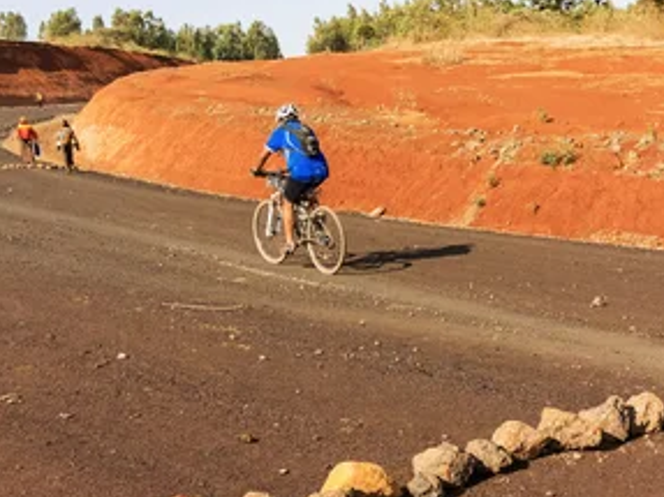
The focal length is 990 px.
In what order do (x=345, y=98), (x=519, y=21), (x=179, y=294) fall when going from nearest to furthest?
(x=179, y=294)
(x=345, y=98)
(x=519, y=21)

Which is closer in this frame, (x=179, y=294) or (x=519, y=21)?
(x=179, y=294)

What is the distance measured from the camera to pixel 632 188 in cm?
1701

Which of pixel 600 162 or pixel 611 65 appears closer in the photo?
pixel 600 162

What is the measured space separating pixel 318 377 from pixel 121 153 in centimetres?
2378

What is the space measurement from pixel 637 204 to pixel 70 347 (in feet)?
35.1

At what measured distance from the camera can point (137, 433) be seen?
7043mm

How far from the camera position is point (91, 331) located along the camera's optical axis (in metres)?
9.93

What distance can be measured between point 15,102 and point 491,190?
192 feet

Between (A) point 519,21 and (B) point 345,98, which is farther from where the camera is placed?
(A) point 519,21

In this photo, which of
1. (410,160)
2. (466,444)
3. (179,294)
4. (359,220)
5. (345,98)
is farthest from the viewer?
(345,98)

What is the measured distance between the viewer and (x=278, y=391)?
7854 mm

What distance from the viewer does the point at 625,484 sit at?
5.73 meters

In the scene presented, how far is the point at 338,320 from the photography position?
10276mm

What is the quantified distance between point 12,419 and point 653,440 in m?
4.49

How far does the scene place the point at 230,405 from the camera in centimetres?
756

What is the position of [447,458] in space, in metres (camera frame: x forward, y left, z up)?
(5.78, -0.68, -1.23)

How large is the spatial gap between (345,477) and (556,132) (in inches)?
718

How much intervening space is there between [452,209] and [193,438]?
41.6 feet

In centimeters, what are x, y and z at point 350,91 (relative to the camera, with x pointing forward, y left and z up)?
(3431, -65, 548)

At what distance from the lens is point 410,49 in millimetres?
47500

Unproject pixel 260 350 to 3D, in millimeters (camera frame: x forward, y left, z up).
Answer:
(9128, 629, -913)

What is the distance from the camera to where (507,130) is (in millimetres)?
23005
